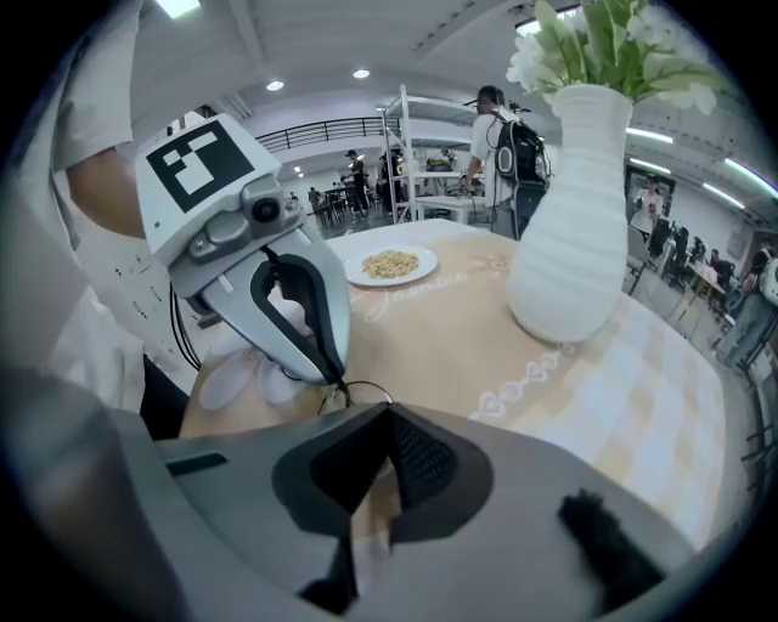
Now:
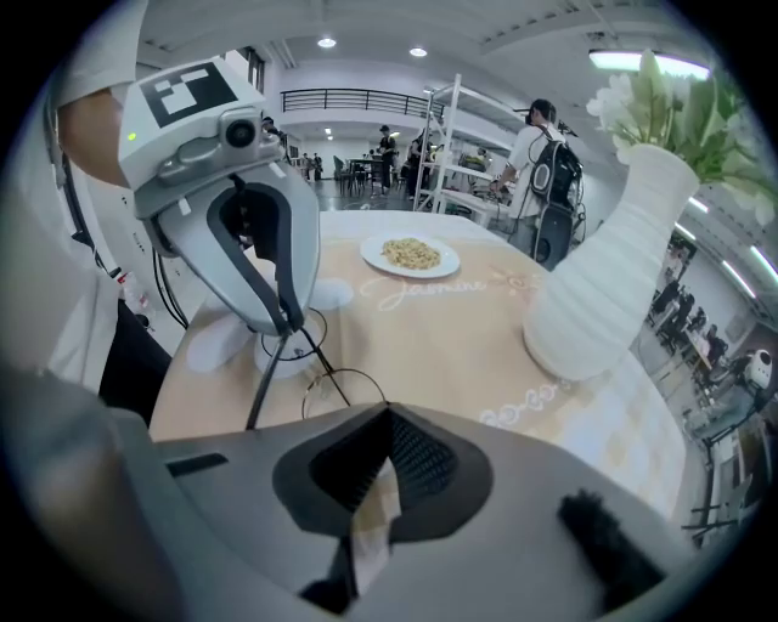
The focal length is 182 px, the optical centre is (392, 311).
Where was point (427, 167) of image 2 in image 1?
[397, 180]
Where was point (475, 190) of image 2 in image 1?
[448, 190]
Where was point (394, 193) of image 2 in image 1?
[373, 213]
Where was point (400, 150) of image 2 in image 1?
[369, 170]
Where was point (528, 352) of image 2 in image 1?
[520, 327]
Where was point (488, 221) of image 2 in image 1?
[466, 216]
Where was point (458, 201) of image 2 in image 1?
[434, 204]
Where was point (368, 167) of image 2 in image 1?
[343, 194]
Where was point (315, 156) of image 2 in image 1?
[291, 195]
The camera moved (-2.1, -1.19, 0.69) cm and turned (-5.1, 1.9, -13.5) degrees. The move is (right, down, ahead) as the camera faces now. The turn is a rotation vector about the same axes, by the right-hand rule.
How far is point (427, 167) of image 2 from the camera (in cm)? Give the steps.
In image 1: (397, 180)
Lens distortion: too large to triangulate
Depth by eye ≈ 185.1 cm
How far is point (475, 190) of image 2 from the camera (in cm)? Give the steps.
In image 1: (448, 190)
Lens distortion: too large to triangulate
Depth by eye ≈ 216.2 cm
